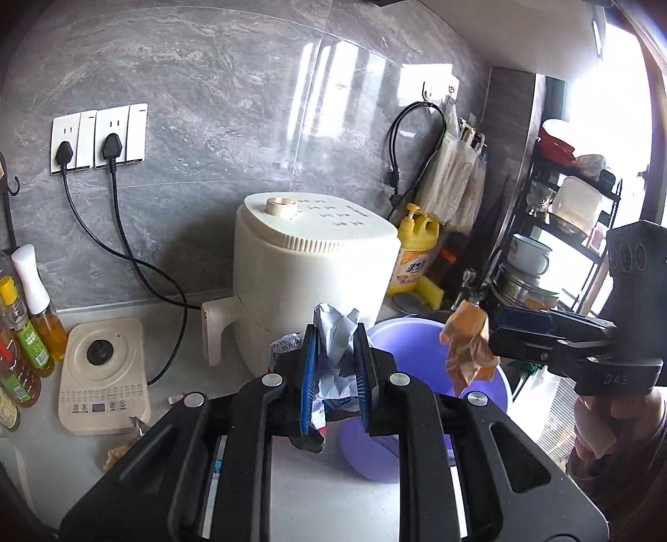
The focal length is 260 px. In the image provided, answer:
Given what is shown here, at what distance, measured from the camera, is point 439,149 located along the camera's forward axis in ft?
1.776

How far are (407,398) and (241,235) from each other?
0.920ft

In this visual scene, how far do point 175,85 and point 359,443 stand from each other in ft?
1.704

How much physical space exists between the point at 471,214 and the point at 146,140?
0.763 meters

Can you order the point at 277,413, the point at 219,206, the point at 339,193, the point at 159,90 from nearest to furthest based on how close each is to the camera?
the point at 277,413
the point at 159,90
the point at 219,206
the point at 339,193

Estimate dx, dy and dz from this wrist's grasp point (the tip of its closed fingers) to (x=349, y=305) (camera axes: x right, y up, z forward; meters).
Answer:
(0.020, -0.011, 0.174)

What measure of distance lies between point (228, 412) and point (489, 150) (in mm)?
866

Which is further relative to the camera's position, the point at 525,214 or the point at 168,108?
the point at 525,214

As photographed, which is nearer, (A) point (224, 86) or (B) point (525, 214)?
(A) point (224, 86)

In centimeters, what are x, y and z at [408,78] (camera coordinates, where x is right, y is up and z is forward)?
(16.7, 41.7, 43.5)

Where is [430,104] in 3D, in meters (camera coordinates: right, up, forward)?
(0.229, 0.383, 0.484)

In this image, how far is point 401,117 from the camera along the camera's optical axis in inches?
18.84

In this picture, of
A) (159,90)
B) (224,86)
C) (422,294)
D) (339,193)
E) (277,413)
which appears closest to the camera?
(277,413)

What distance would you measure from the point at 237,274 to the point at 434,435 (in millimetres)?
322

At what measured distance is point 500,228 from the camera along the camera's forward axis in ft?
2.093

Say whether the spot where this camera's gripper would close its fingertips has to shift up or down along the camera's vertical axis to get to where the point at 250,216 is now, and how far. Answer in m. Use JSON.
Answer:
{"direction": "up", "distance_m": 0.093}

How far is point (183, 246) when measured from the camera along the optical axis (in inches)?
15.17

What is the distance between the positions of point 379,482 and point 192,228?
0.475m

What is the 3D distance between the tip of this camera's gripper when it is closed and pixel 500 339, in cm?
11.2

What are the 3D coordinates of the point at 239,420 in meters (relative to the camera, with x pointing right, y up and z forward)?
(-0.026, -0.042, 0.058)

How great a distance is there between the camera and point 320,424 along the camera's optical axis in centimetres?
10.8

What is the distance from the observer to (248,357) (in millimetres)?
351

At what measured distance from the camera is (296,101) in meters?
0.364

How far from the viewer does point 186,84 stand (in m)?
0.256

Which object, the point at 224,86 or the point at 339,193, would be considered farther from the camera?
the point at 339,193

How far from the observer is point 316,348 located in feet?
0.359

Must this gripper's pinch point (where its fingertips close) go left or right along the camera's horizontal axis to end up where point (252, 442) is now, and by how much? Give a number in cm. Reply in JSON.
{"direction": "left", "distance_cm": 2.0}
